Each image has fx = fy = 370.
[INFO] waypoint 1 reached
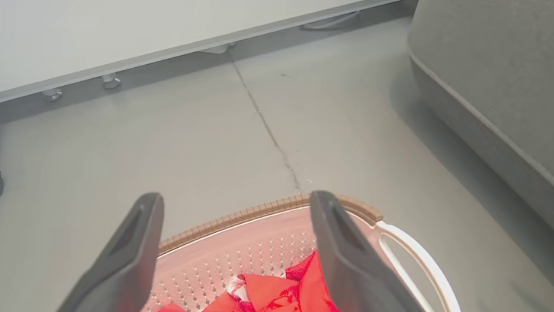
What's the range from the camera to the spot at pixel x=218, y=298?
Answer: Approximately 41.6 centimeters.
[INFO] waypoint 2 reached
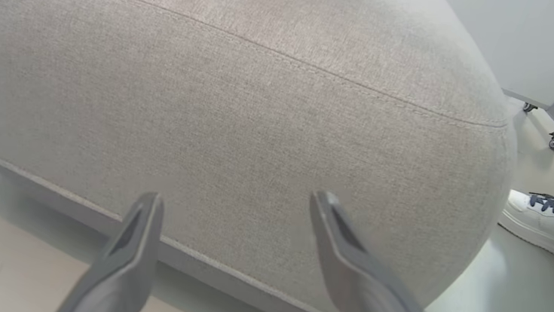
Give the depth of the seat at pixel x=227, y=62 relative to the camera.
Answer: Approximately 28.3 centimeters.
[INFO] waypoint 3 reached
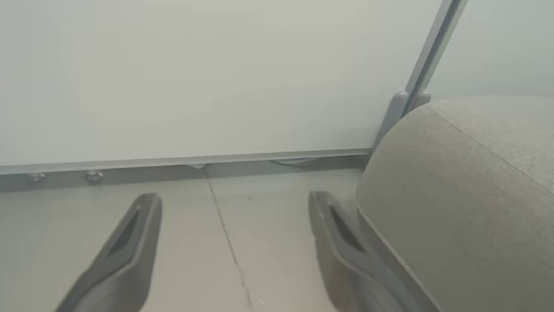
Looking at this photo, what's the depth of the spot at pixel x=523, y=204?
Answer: Approximately 44.8 centimeters.
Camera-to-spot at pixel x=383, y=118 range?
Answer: Approximately 97.2 centimeters.
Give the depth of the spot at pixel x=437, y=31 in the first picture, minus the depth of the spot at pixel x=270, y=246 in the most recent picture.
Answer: -20.1 centimeters.
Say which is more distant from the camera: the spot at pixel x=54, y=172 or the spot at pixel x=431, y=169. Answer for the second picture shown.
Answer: The spot at pixel x=54, y=172.
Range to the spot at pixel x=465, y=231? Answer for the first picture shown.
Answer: Approximately 52.9 centimeters.
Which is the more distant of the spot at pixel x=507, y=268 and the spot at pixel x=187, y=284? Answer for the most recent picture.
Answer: The spot at pixel x=187, y=284.
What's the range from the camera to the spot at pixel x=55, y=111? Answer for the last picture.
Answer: Approximately 63.6 centimeters.
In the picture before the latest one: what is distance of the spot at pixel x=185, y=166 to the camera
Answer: Approximately 31.6 centimeters.
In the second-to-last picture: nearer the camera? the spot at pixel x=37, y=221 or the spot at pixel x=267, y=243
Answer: The spot at pixel x=267, y=243.
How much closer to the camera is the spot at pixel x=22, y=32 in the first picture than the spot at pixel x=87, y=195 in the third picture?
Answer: 18.4 centimeters.
